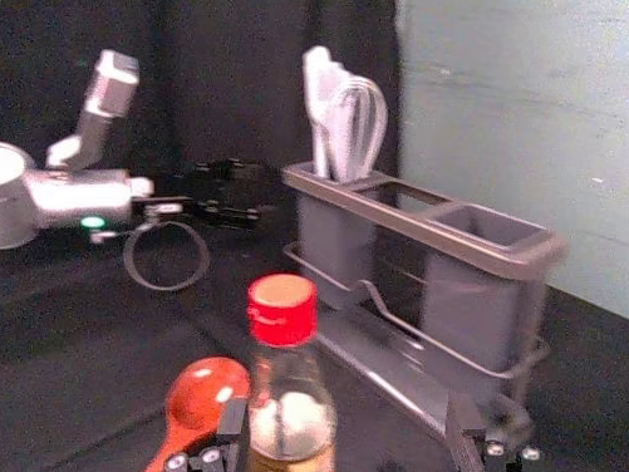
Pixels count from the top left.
What's the camera's distance to point (527, 9)? 31.4 inches
What's the camera's distance to point (522, 175)? 34.9 inches
What's the camera's distance to point (225, 332)? 19.5 inches
What's the camera's distance to point (585, 249)? 32.7 inches
What's the camera's distance to point (512, 73)? 33.4 inches
